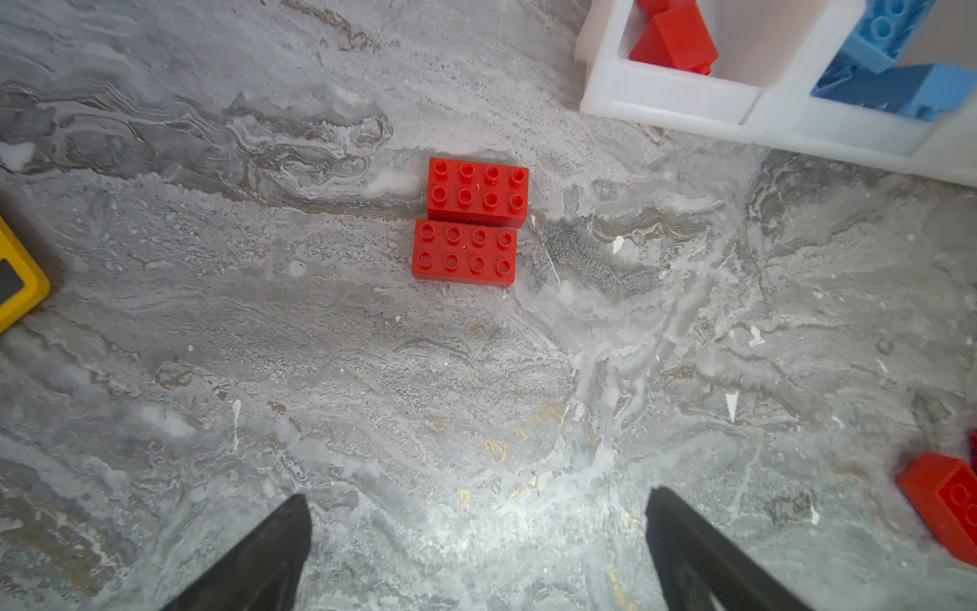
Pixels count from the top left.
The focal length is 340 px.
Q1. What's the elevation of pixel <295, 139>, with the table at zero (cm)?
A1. about 0.0 cm

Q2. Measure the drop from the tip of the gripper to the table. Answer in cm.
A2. about 12.9 cm

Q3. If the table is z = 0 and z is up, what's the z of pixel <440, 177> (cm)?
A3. about 2.0 cm

